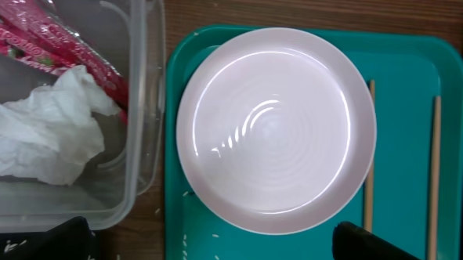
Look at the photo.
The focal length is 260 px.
How far from the camera would you say the white napkin at (32, 137) is? In centimetres, please. Return JSON.
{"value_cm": 20.1}

How far to the left or right of where the gripper is pointing is the white napkin at (32, 137)? In centimetres, please. Return JSON. Positive means right.
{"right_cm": -14.4}

